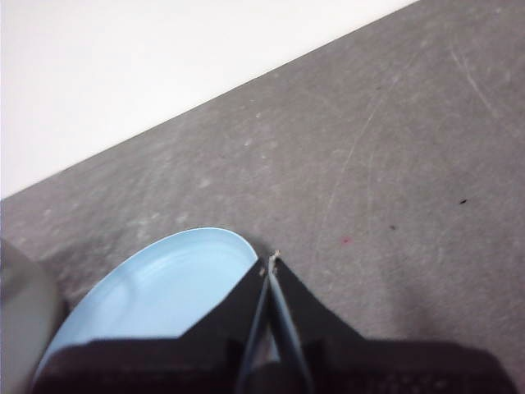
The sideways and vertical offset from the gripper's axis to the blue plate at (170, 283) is 9.2cm to the left and 12.9cm down.
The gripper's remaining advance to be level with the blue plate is 17.7cm.
